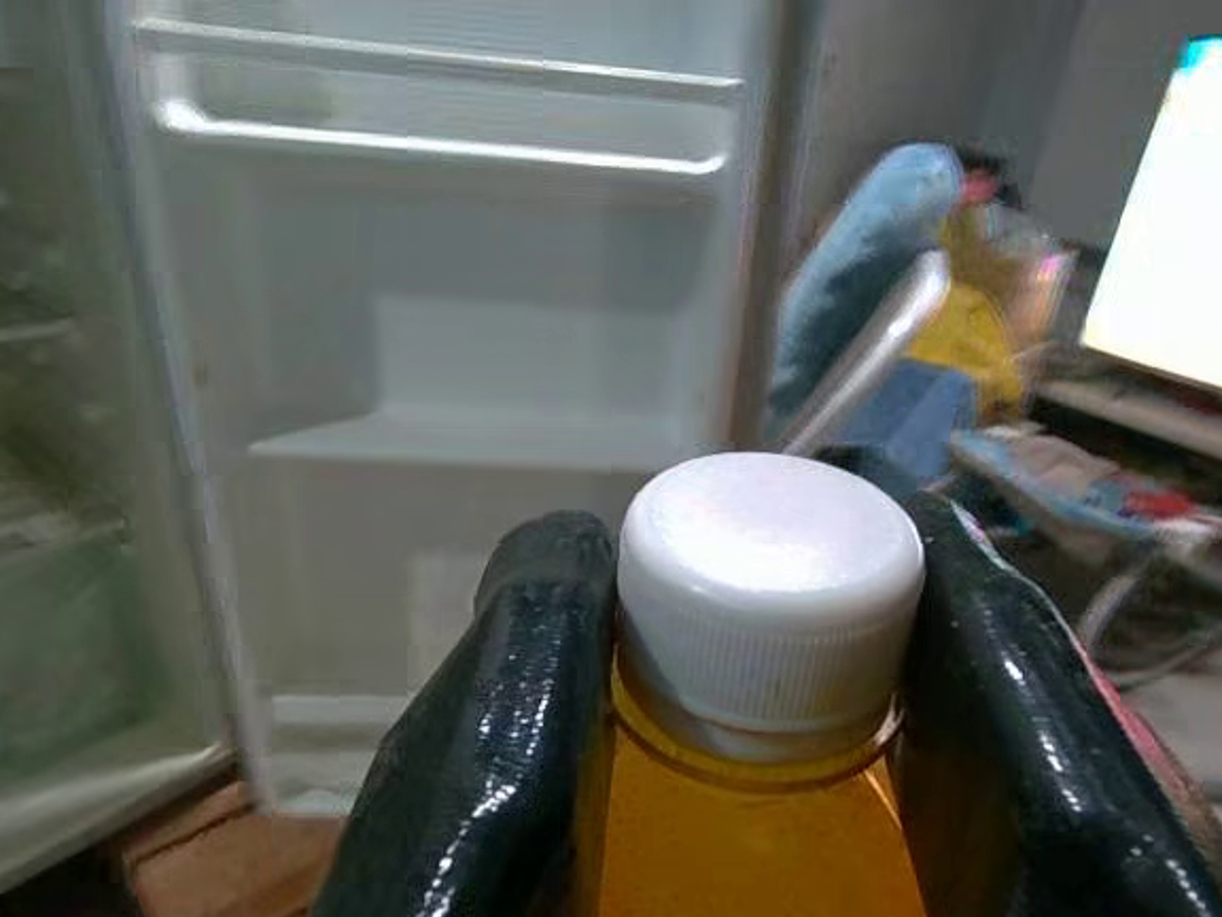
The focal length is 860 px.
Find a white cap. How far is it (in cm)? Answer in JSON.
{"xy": [771, 574], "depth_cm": 7.2}
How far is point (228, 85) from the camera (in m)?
0.479
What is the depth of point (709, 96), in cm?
48.4
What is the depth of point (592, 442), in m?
0.613
